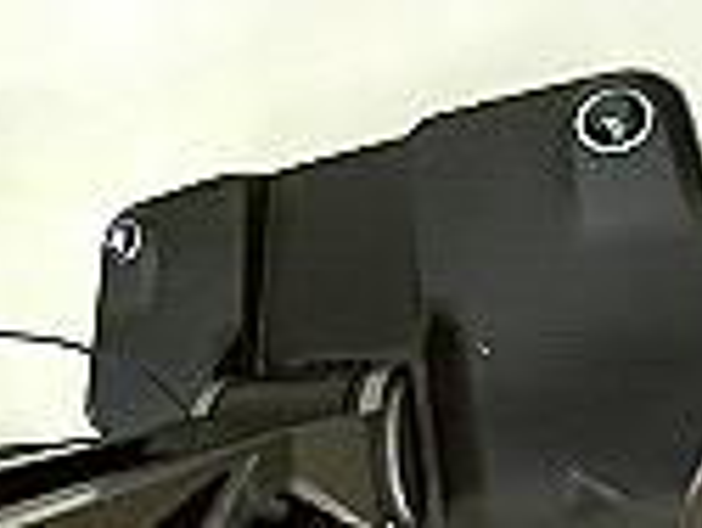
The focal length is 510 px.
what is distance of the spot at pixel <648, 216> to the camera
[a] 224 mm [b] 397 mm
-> [b] 397 mm
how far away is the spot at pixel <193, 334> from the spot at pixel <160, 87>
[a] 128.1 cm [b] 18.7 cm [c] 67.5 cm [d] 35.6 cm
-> [c] 67.5 cm
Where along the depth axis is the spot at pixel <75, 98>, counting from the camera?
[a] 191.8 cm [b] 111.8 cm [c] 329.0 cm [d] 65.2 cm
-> [b] 111.8 cm
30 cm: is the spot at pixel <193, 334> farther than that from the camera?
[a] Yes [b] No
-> [a] Yes
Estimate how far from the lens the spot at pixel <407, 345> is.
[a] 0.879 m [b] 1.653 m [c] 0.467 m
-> [c] 0.467 m
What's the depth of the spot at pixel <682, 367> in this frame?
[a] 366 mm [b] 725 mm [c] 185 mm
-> [a] 366 mm
